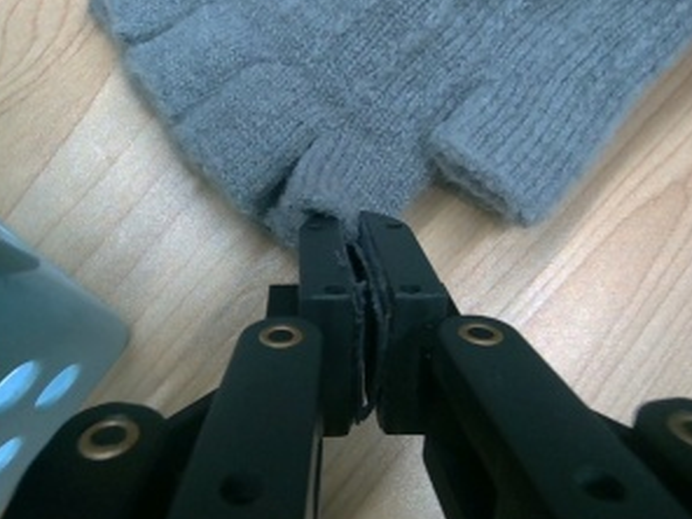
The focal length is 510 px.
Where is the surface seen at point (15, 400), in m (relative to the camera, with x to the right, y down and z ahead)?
(-0.050, 0.022, 0.074)

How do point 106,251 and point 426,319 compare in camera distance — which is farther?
point 106,251

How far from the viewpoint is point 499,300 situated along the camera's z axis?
11.9 centimetres

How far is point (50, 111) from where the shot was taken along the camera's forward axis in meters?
0.122

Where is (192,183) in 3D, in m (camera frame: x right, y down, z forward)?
(-0.037, -0.018, 0.120)

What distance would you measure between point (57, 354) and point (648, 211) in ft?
0.435

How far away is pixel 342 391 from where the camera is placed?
0.079m

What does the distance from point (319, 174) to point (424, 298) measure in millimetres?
37

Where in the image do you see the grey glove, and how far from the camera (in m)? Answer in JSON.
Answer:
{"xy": [382, 80], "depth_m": 0.115}

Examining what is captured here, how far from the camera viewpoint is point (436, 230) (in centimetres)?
12.2

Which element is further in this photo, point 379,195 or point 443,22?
point 443,22

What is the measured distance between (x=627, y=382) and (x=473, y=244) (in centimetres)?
4.6

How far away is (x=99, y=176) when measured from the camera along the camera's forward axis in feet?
0.389

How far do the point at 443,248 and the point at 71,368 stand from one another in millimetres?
82

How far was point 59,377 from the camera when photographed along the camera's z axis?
84 mm

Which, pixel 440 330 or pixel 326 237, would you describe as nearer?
pixel 440 330

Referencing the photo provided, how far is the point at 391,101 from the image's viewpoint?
0.110 metres

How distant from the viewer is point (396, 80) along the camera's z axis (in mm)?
116
